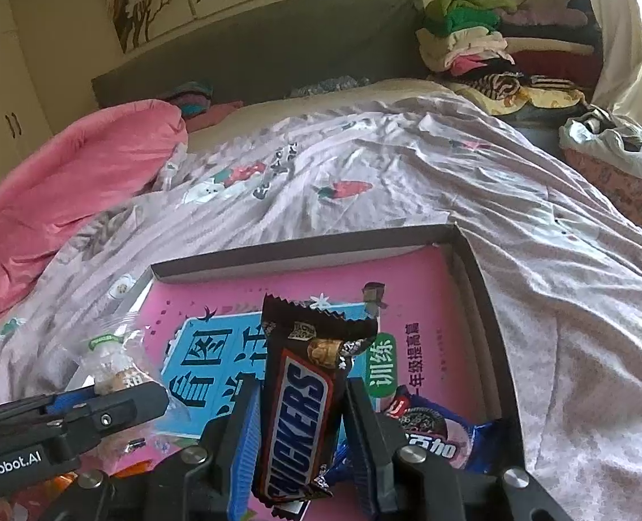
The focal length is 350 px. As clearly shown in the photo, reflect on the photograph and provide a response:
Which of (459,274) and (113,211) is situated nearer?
(459,274)

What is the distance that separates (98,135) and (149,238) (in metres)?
0.596

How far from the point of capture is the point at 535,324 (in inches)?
7.96

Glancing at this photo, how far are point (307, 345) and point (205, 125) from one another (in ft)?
5.874

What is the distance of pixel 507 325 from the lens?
21.1 centimetres

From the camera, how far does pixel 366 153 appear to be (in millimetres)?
587

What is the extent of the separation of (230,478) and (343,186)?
43.6 centimetres

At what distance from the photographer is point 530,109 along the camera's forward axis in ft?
3.851

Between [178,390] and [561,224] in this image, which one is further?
[561,224]

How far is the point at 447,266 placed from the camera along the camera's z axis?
0.259m

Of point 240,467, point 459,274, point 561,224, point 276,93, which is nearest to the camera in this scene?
point 240,467

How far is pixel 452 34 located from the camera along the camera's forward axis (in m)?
1.258

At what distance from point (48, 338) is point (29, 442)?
30.3 cm

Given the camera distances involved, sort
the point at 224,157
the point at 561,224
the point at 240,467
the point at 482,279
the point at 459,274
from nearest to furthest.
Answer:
the point at 240,467, the point at 482,279, the point at 459,274, the point at 561,224, the point at 224,157

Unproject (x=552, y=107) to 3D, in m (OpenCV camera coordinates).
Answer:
(0.987, -0.687, 1.139)

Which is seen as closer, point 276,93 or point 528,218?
point 528,218

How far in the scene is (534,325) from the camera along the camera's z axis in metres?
0.202

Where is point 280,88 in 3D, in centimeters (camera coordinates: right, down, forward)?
(-22.0, -100.6, 184.0)

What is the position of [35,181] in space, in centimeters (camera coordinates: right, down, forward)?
(-69.0, -22.0, 62.4)

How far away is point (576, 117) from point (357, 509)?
162.2cm

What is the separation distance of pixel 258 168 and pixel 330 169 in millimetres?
141

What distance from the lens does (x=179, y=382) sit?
0.759 feet

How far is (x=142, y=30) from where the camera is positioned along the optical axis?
176.2cm
